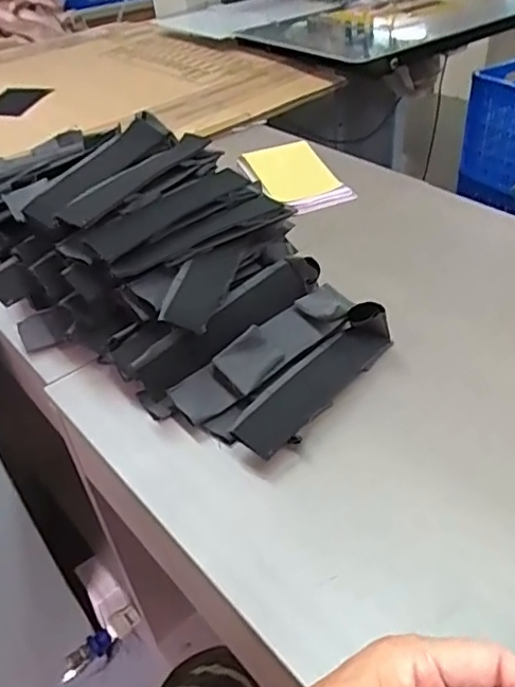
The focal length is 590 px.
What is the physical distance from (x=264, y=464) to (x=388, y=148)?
66.48 inches

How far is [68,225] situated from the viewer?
564 millimetres

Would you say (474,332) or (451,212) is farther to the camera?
(451,212)

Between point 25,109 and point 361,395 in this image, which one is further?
point 25,109

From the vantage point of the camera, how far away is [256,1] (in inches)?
59.13

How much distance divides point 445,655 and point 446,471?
33.8 centimetres

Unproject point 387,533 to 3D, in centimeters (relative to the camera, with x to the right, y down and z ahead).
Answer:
(11.4, 16.6, 51.4)

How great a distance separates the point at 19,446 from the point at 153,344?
73.2 centimetres

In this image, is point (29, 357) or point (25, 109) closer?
point (29, 357)

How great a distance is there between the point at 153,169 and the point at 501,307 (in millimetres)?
404

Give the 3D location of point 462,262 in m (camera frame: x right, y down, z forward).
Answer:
(0.246, -0.097, 0.696)

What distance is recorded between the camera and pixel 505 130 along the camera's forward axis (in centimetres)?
166.7

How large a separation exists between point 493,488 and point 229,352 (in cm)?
28.1

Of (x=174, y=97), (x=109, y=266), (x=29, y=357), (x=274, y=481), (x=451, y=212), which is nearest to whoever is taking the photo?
(x=274, y=481)

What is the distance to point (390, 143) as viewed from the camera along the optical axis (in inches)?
75.67

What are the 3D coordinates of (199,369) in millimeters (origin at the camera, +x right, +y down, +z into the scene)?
(-52, 24, 541)

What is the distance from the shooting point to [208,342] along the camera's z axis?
0.543 meters

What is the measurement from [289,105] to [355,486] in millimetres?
833

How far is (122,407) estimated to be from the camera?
0.553m

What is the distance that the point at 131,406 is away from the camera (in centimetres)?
55.1

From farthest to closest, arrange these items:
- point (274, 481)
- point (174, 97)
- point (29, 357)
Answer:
point (174, 97)
point (29, 357)
point (274, 481)

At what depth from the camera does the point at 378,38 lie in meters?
1.438

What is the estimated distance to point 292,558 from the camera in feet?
1.643
